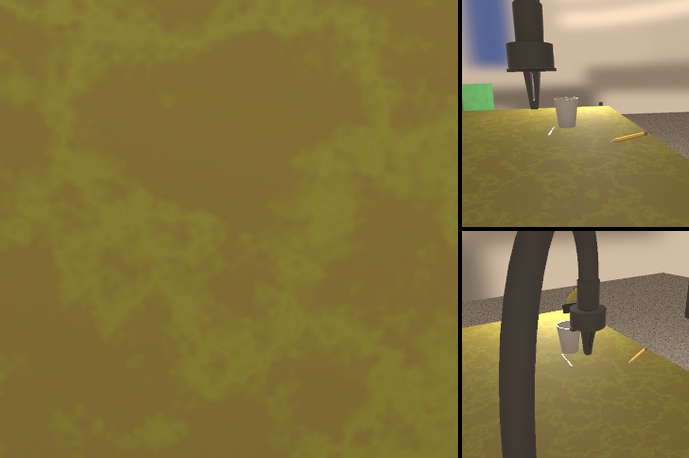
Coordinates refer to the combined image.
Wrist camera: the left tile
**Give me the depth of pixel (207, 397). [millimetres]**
197 millimetres

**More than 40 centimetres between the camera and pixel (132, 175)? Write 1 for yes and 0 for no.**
0

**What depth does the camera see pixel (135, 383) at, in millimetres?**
195 millimetres

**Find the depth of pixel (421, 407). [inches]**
7.8 inches

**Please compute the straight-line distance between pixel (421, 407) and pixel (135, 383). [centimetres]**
4.6 centimetres

